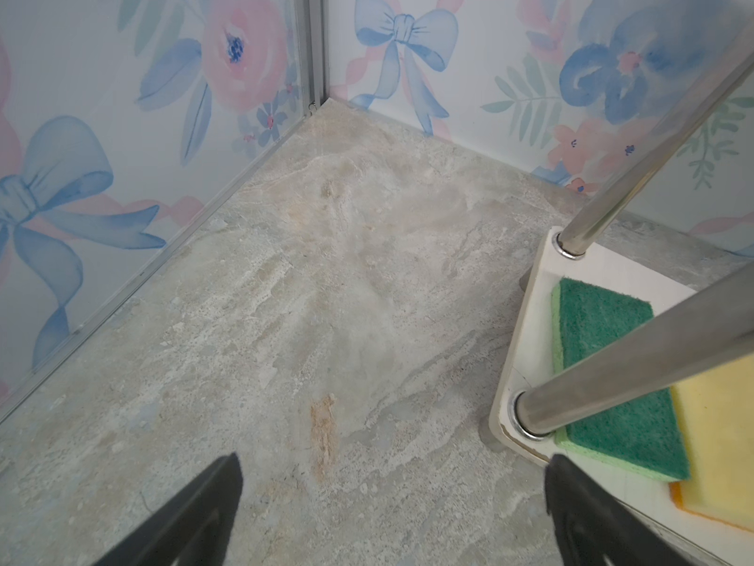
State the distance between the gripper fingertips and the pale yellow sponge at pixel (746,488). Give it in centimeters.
Estimated at 22.5 centimeters.

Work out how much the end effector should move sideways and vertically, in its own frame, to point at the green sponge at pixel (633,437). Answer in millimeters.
Shift 143 millimeters right and 67 millimeters down.

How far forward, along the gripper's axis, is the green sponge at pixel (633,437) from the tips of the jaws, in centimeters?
About 6.7 centimeters, forward only.

